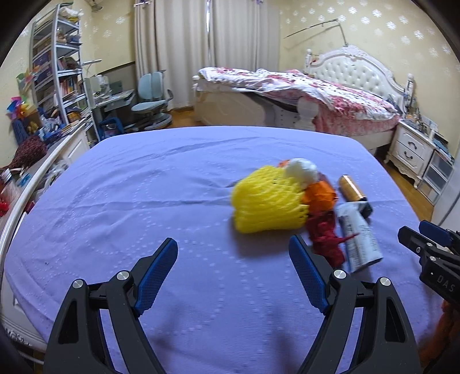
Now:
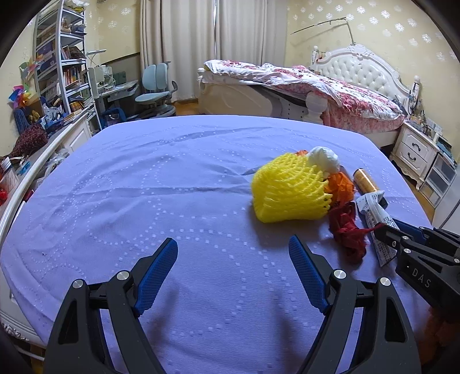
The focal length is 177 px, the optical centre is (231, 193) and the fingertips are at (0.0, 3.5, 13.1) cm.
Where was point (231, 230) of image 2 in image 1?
[213, 240]
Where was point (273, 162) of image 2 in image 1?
[251, 176]
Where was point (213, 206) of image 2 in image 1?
[197, 218]
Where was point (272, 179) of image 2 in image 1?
[246, 194]
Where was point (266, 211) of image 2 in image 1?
[242, 223]
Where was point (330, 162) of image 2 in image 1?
[307, 174]
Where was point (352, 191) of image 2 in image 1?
[333, 199]
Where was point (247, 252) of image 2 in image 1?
[226, 261]
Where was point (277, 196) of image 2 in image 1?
[251, 209]
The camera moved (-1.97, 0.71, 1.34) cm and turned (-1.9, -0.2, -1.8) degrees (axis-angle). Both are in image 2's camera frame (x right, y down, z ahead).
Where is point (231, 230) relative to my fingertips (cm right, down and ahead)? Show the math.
In image 1: (213, 240)
Lens distortion: small
Corrected for the turn = (213, 240) rotated by (1.9, 0.2, 1.8) degrees = (212, 233)
Parallax in x = 212 - 231 = -19 px
Pixels from centre = 212 - 231 = -19 px
Depth = (focal length * move right - pixels from centre * move ahead) / parallax = (177 * (-1.97) - (-19) * 1.34) / (-19) = (-348.69 - (-25.46)) / (-19) = -323.23 / (-19) = 17.0 cm
Right of the camera = (x - centre x) * depth / focal length = (231 - 231) * 17.0 / 177 = 0.0 cm
Down from the camera = (y - centre y) * depth / focal length = (230 - 193) * 17.0 / 177 = 3.6 cm
Offset = (right, down, depth) - fingertips = (0.0, 3.6, 17.0) - (0.0, 3.5, 13.1) = (0.0, 0.1, 3.9) cm
Would closing now pinch that exact spot? no
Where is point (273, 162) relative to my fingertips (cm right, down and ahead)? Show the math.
In image 1: (251, 176)
Lens distortion: small
Corrected for the turn = (251, 176) rotated by (1.9, 0.2, 1.8) degrees = (252, 171)
Parallax in x = 252 - 273 = -21 px
Pixels from centre = 252 - 231 = 21 px
Depth = (focal length * move right - pixels from centre * move ahead) / parallax = (177 * (-1.97) - 21 * 1.34) / (-21) = (-348.69 - 28.14) / (-21) = -376.83 / (-21) = 17.9 cm
Right of the camera: about 4.5 cm
Down from the camera: about -3.2 cm
Offset = (right, down, depth) - fingertips = (4.5, -3.2, 17.9) - (0.0, 3.5, 13.1) = (4.5, -6.7, 4.8) cm
Would closing now pinch that exact spot? no
